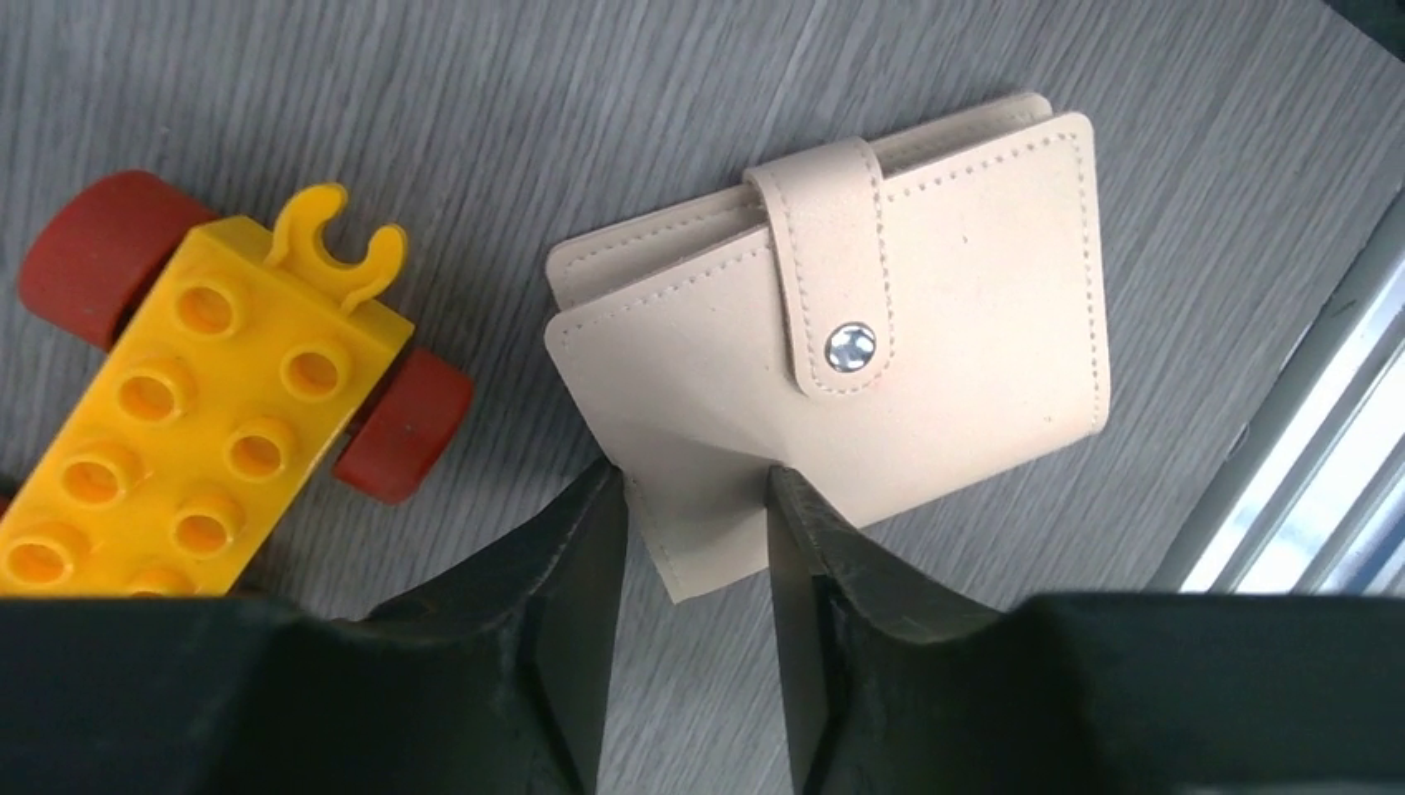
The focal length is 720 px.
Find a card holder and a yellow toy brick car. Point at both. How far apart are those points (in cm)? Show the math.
Card holder: at (928, 298), depth ~ 13.8 cm
Yellow toy brick car: at (199, 431), depth ~ 11.0 cm
Offset across the image ~ 12.4 cm
Depth offset = 13.8 - 11.0 = 2.8 cm
Distance = sqrt(offset across the image**2 + depth offset**2) = sqrt(12.4**2 + 2.8**2) = 12.7 cm
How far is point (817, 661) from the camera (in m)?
0.083
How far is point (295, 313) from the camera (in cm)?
10.8
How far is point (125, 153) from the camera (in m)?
0.120
